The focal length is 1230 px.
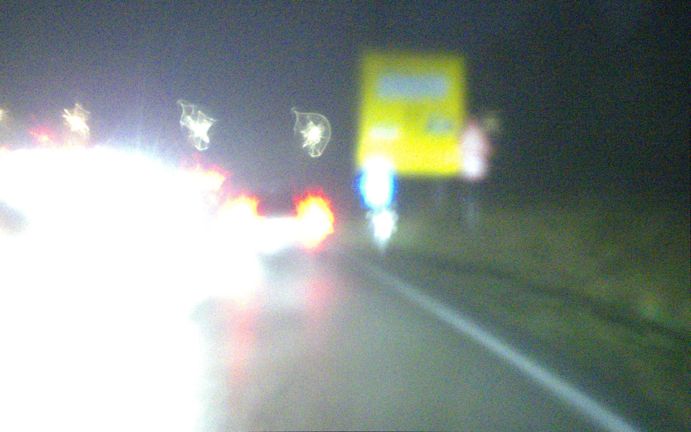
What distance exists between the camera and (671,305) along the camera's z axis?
16003mm

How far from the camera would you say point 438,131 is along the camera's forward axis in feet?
134

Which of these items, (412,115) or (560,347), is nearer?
(560,347)

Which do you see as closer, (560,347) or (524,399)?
(524,399)

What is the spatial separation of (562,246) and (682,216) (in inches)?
162

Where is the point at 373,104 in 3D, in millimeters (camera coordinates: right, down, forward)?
(988, -3521, 40646)

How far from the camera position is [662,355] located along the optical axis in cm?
1137

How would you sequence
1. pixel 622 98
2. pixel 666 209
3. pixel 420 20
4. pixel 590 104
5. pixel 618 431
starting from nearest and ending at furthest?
pixel 618 431, pixel 666 209, pixel 622 98, pixel 590 104, pixel 420 20

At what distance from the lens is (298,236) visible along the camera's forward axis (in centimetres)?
2133

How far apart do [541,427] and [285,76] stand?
109 ft

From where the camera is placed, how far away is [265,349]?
11.5 metres

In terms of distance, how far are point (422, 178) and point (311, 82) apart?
484cm

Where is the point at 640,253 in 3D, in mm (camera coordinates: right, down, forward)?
(5172, 728, 21442)

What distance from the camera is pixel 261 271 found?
21.2 meters

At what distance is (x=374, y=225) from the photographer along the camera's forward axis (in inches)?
1611

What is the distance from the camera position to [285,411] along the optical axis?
27.9 ft

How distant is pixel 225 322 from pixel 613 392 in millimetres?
5527

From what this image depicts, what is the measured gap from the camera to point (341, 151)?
40.7m

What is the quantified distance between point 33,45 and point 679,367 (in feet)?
75.0

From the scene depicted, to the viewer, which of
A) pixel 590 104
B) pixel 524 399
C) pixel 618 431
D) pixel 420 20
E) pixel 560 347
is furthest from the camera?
pixel 420 20

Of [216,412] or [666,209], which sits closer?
[216,412]

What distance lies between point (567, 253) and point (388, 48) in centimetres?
1709

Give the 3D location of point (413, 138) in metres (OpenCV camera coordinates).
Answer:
(2.34, -2.40, 40.83)
